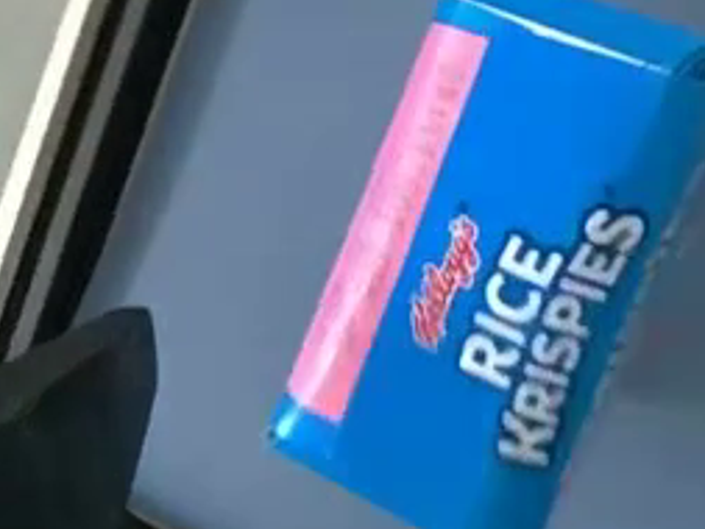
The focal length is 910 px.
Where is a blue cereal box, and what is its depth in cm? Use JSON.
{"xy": [555, 126], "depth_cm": 11.3}
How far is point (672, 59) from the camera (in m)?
0.11
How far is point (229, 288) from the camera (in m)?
0.27
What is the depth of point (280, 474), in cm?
27.0
